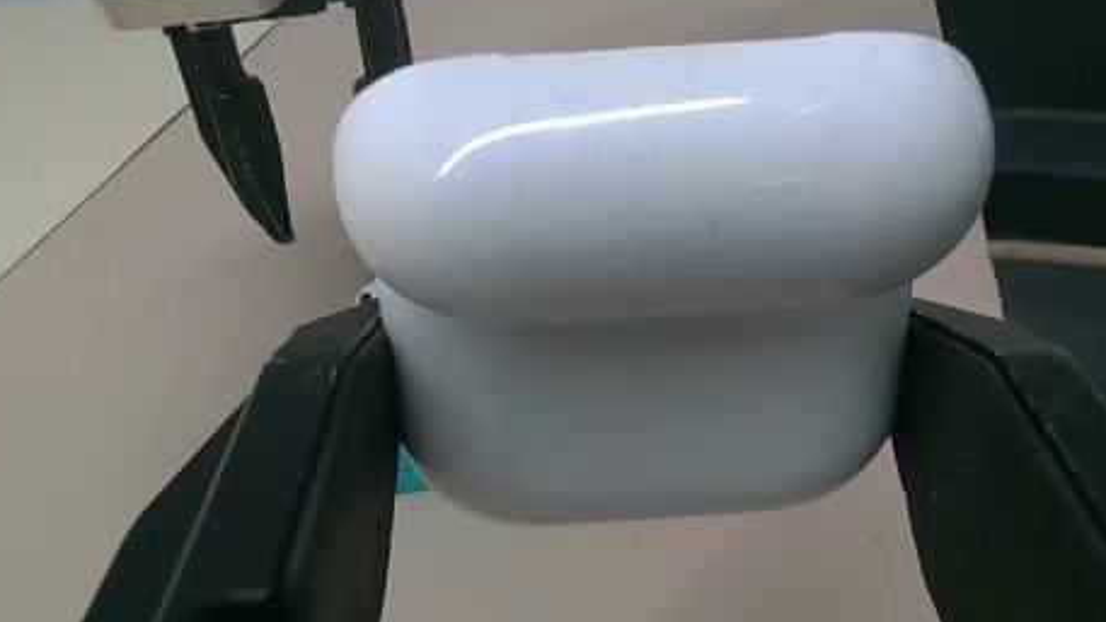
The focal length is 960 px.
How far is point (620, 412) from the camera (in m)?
0.087
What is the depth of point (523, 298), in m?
0.073
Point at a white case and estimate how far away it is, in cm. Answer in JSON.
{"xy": [664, 265], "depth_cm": 7.1}
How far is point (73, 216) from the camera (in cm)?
41.3
